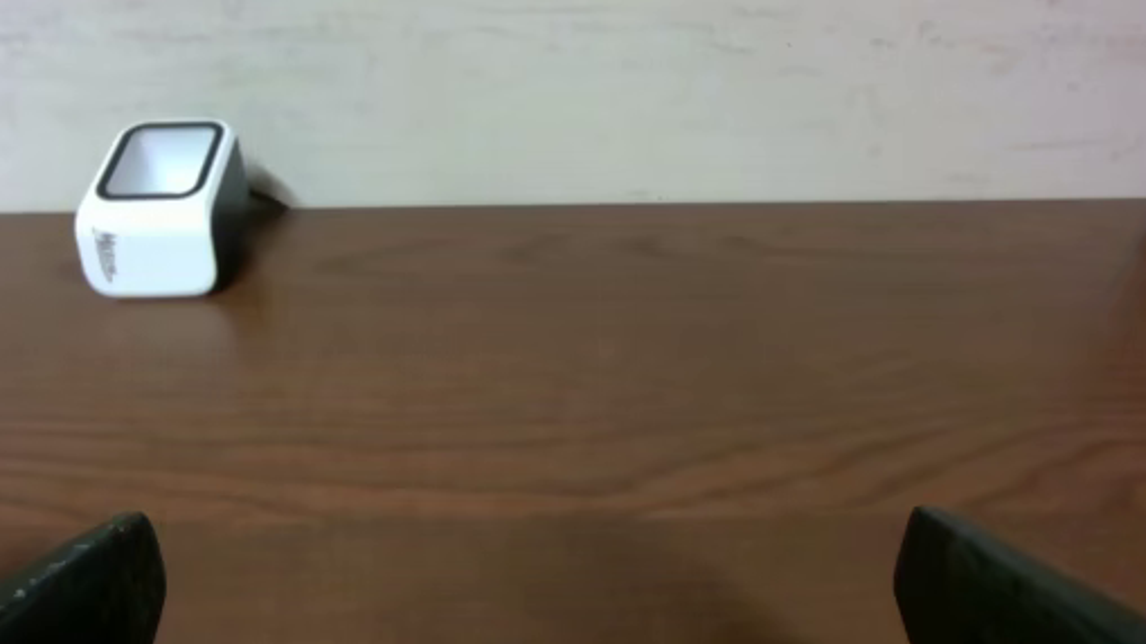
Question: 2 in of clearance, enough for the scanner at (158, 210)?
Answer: nope

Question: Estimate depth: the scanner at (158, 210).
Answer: about 17.9 in

